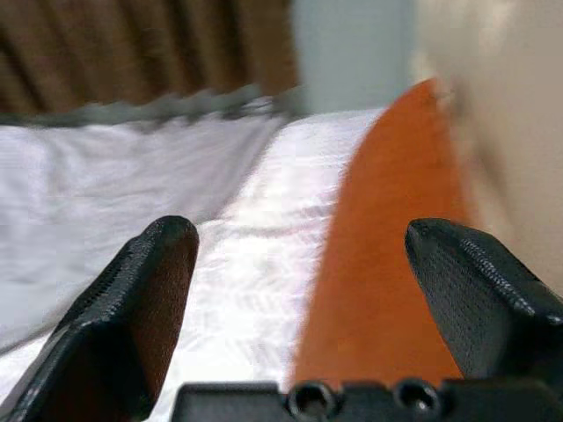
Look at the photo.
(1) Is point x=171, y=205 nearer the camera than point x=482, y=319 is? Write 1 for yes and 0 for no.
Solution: 0
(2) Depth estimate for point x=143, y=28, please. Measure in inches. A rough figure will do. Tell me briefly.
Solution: The depth of point x=143, y=28 is 41in.
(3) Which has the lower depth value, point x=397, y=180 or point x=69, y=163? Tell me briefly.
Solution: Looking at point x=397, y=180 and point x=69, y=163, what sits nearer the lens is point x=397, y=180.
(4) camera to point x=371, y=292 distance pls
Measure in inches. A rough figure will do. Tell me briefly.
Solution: Relative to the camera, point x=371, y=292 sits at a depth of 10in.
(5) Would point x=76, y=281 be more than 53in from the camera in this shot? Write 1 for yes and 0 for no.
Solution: 0
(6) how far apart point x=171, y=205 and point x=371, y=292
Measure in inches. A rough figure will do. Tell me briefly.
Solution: The real-world distance between point x=171, y=205 and point x=371, y=292 is approximately 23in.
